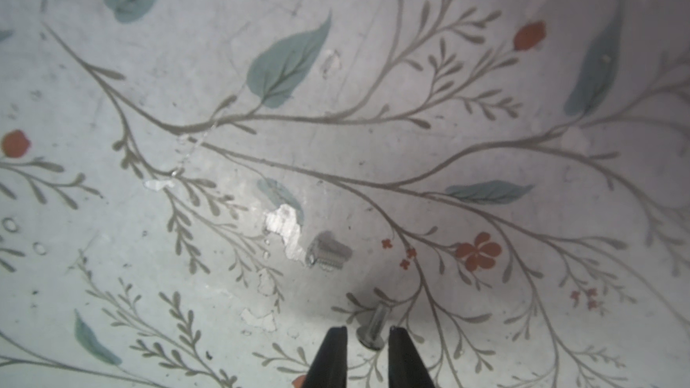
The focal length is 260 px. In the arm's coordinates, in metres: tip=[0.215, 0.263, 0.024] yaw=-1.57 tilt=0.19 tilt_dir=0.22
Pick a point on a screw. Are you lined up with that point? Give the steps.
Screw: pixel (368, 333)
Spot straight below the gripper: (369, 317)
Error right in the picture ≈ 0.000 m
Error up in the picture ≈ -0.008 m
Picture right, in the arm's axes = (cos(yaw), sin(yaw)) = (cos(-1.57), sin(-1.57)) = (0.001, -1.000)
Picture up, in the arm's axes = (-sin(yaw), cos(yaw)) = (1.000, 0.001)
Move = error right × picture right + error up × picture up = 0.000 × (0.001, -1.000) + (-0.008) × (1.000, 0.001) = (-0.008, 0.000) m
New position = tip + move = (0.215, 0.263) + (-0.008, 0.000) = (0.207, 0.263) m
Distance to move = √((-0.008)² + 0.000²) = 0.008 m
Lined up (within 0.02 m)? 0.008 < 0.02, so yes
